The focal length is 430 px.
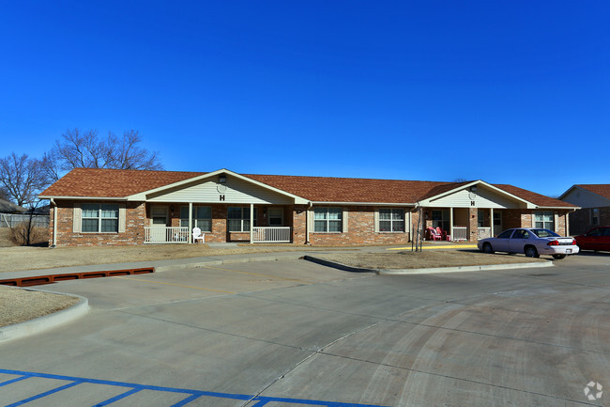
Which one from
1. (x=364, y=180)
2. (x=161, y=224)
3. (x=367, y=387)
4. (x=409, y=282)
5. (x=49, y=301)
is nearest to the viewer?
(x=367, y=387)

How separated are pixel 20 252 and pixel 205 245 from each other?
821cm

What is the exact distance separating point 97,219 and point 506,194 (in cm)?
2509

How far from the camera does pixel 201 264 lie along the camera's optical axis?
15.7m

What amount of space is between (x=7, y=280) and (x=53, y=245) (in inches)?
468

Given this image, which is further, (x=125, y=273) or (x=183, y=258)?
(x=183, y=258)

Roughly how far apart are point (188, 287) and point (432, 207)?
20.8 metres

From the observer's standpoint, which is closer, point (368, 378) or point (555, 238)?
point (368, 378)

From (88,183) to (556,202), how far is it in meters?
30.8

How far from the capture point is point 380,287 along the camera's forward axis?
11.4 metres

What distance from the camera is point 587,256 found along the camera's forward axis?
2153 cm

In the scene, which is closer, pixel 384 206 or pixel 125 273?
pixel 125 273

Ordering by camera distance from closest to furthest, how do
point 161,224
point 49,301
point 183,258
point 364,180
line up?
point 49,301 < point 183,258 < point 161,224 < point 364,180

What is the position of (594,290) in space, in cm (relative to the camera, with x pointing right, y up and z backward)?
(739, -223, -1098)

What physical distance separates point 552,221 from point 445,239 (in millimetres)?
8579

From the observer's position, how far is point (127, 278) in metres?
12.6

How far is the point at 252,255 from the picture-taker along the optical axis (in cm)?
1809

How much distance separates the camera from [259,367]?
5.09m

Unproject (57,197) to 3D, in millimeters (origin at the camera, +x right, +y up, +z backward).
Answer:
(-12390, 282, -21531)

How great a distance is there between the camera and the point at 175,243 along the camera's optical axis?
2331 cm

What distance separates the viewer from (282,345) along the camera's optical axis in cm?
597

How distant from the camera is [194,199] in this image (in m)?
23.7

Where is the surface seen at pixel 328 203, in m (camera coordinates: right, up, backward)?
(1.43, 0.00, -25.64)
